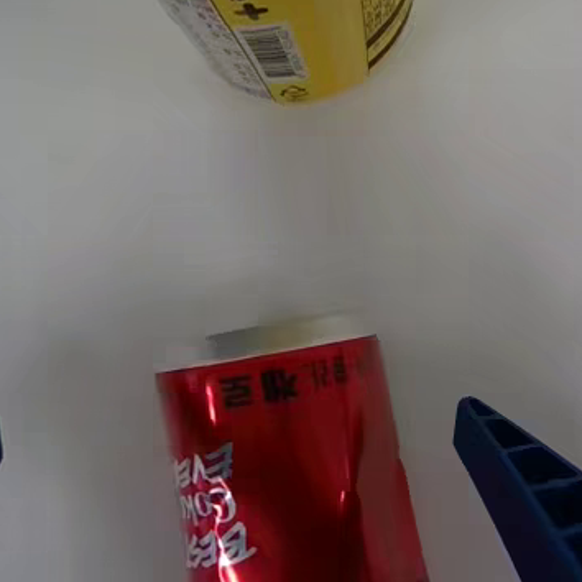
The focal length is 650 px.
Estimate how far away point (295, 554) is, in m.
0.121
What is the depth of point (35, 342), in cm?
19.8
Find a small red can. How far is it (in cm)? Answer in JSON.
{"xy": [298, 531], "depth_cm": 12.2}
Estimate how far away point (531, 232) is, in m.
0.165
